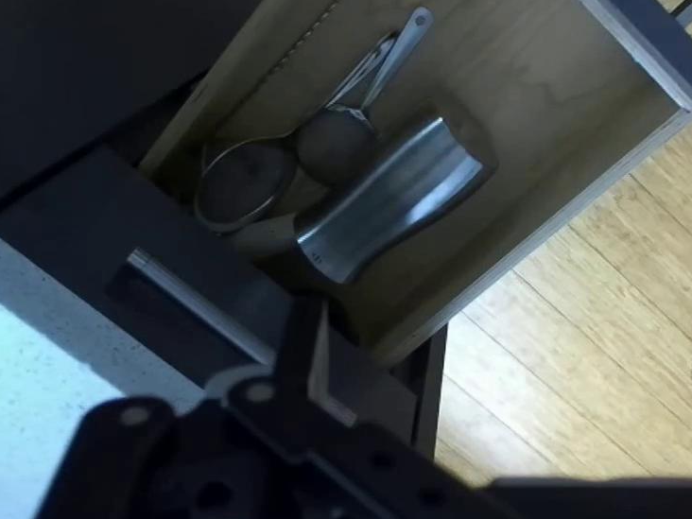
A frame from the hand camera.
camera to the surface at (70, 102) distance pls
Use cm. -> around 50.0 centimetres
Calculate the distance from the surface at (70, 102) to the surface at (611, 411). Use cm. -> around 119.9 centimetres
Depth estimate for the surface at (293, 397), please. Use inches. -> around 4.5 inches
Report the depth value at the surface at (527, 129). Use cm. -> around 56.1 centimetres
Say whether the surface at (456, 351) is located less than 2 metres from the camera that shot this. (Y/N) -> Y
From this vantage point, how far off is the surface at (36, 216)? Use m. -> around 0.416 metres
